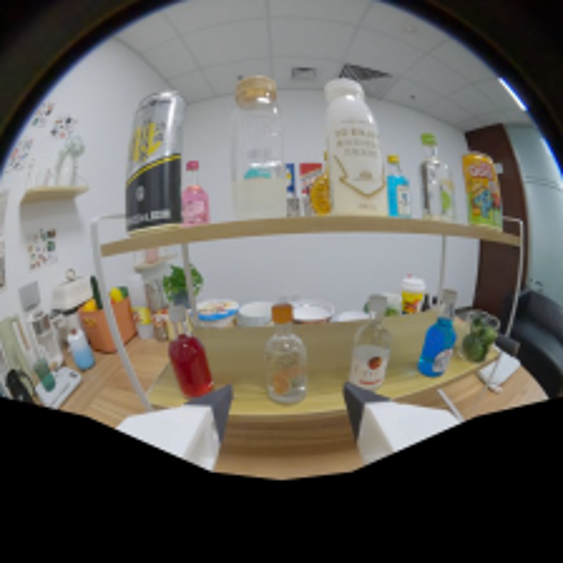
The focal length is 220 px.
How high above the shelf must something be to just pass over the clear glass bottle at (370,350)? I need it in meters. 0.097 meters
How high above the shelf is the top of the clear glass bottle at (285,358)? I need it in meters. 0.096 meters
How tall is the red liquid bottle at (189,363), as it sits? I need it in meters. 0.096 meters
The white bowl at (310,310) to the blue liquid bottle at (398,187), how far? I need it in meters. 0.447 meters
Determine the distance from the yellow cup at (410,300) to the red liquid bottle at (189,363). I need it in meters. 0.665 meters
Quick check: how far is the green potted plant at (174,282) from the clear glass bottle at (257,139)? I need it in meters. 1.340 meters
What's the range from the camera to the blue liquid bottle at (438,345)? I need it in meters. 0.183 meters
